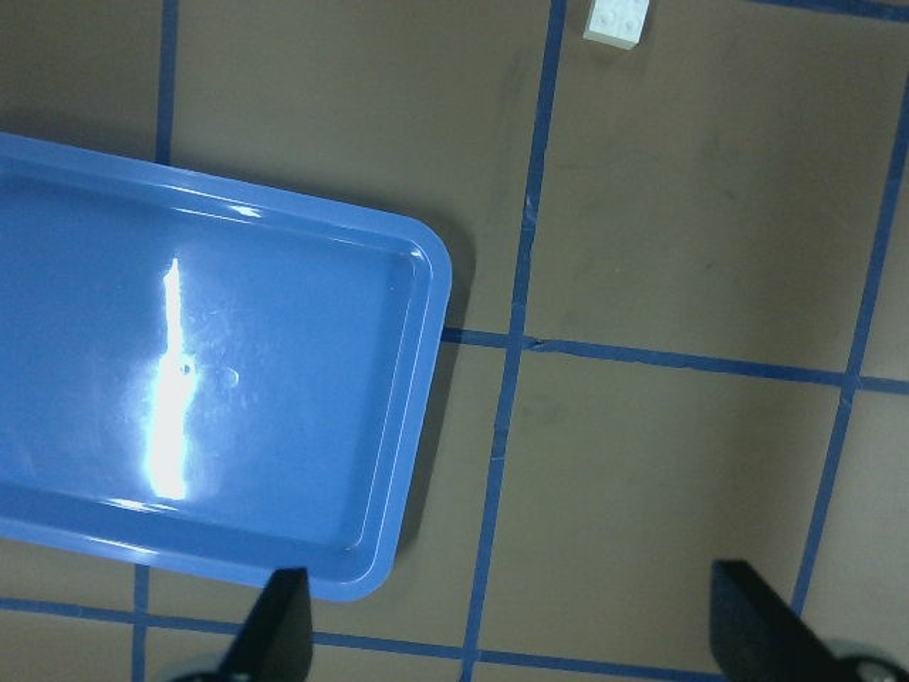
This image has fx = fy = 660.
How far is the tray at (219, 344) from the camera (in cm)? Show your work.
Physical size ~ 26.4 cm
Opposite edges: (154, 565), (231, 180)
Size in pixels = sqrt((231 - 154)**2 + (565 - 180)**2) = 393 px
Depth = focal length * physical size / size in pixels = 660 * 26.4 / 393 = 44.3 cm
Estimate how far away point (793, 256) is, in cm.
44.7
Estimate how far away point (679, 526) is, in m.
0.481
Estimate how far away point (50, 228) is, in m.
0.439
